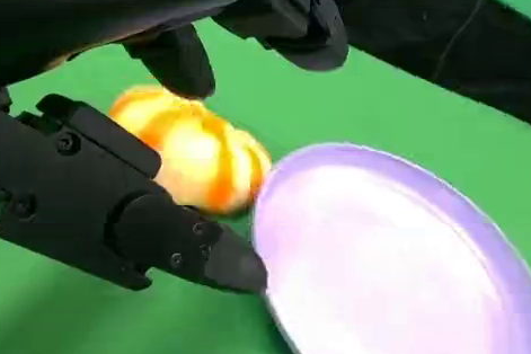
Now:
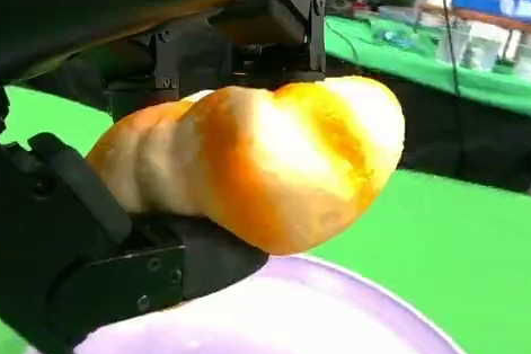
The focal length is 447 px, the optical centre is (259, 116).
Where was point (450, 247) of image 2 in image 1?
[525, 189]
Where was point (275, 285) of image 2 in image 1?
[400, 185]
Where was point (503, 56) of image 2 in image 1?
out of view
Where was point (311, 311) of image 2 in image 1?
[421, 209]
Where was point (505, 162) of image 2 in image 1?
out of view
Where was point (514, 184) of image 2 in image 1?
out of view
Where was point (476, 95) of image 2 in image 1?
out of view
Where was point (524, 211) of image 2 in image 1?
out of view
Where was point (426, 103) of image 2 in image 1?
out of view
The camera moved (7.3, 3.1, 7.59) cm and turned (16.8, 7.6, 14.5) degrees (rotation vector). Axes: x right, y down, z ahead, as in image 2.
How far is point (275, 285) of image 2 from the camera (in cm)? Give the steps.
Match in image 1: (400, 185)
Lens distortion: small
With the camera's turn undone = (400, 185) rotated by (-16.8, -7.6, -14.5) degrees = (376, 290)
Disparity in x = 376 − 275 = 101 px
Pixels from centre = 376 − 259 = 117 px
Depth = (focal length × move right − pixels from centre × move ahead) / disparity = (447 × 7.3 − 117 × 7.59) / 101 = (3263.1 − 888.03) / 101 = 2375.07 / 101 = 23.5 cm
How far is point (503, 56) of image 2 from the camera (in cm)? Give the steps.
Match in image 1: out of view, so can't triangulate
Depth ≈ 84.2 cm
